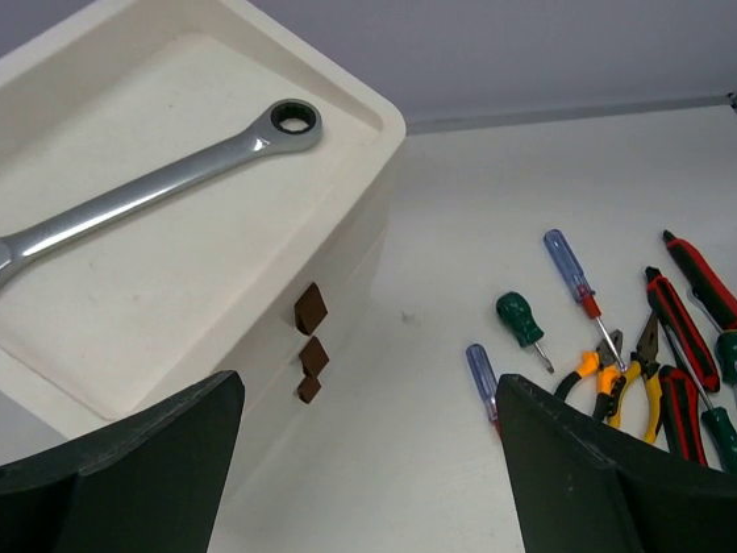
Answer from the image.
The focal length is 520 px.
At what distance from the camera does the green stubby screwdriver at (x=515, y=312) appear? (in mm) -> 542 mm
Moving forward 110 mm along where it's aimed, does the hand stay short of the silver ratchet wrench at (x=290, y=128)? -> Yes
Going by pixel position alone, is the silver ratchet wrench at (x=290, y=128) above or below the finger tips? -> Above
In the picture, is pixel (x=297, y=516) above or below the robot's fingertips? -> Below
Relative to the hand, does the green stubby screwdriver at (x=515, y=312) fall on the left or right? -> Right
